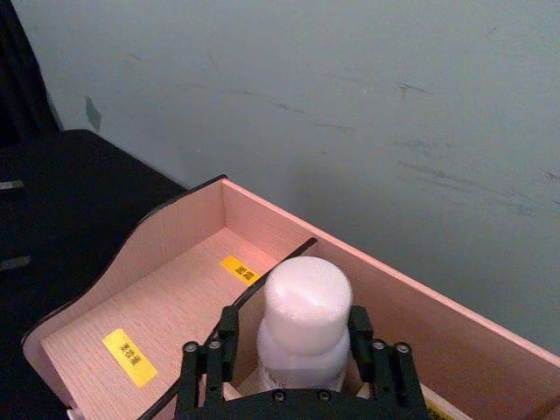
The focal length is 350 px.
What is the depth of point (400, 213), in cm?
30.9
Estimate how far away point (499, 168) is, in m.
0.238
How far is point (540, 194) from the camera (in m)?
0.228
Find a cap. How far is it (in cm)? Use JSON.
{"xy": [306, 302], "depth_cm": 13.2}
